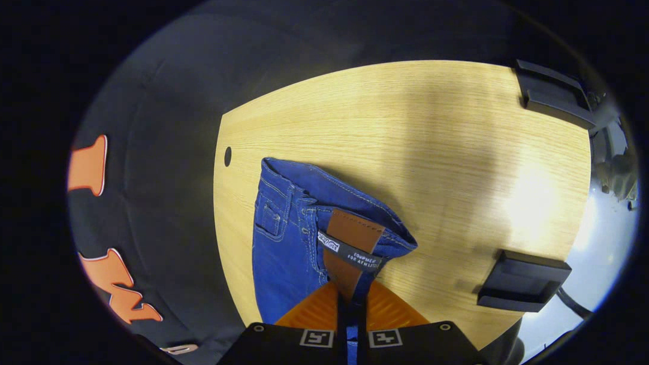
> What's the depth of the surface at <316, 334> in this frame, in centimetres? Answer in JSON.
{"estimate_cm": 5.8}
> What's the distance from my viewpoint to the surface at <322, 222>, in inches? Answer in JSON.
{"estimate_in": 7.8}
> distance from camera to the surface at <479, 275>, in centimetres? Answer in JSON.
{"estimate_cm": 11.2}
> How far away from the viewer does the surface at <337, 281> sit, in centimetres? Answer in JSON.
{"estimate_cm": 11.6}
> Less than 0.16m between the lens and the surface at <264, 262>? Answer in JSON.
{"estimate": false}
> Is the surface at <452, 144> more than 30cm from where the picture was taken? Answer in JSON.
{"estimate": false}
